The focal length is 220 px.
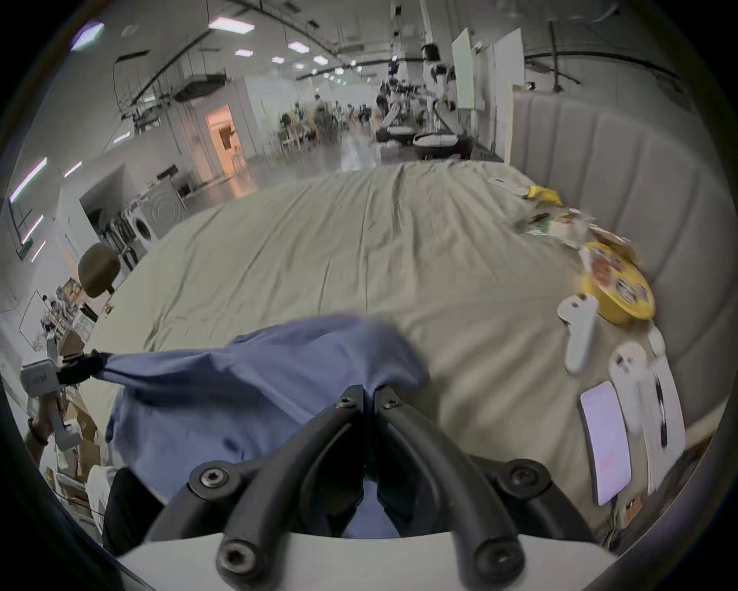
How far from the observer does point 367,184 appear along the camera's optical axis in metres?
0.68

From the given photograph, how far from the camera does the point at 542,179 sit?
51.5 cm

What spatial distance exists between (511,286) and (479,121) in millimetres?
4019

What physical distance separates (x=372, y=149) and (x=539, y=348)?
4242mm

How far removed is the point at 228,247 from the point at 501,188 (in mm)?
845

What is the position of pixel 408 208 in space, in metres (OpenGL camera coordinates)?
(0.098, 0.220, -0.516)

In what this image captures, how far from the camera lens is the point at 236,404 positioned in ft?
0.68

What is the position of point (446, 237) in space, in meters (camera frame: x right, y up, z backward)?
(0.155, 0.116, -0.412)

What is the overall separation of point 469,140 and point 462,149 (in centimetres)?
17.8

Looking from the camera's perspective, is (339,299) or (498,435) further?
(339,299)

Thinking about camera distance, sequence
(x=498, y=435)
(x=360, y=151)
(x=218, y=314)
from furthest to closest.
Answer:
(x=360, y=151) → (x=218, y=314) → (x=498, y=435)

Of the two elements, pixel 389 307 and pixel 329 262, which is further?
pixel 329 262

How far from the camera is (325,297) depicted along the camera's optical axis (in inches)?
13.91

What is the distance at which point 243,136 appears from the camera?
474.7cm

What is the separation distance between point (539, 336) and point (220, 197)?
4.91 meters

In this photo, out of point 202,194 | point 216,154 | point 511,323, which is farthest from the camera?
point 216,154

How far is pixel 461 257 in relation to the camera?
0.37m

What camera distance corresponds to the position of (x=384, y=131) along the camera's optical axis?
299.1 cm

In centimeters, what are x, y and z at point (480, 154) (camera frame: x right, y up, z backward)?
(158.7, 200.6, -242.5)

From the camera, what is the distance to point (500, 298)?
29.7 centimetres

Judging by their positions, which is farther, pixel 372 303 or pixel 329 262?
pixel 329 262

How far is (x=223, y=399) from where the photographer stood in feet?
0.68

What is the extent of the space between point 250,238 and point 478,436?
664 mm
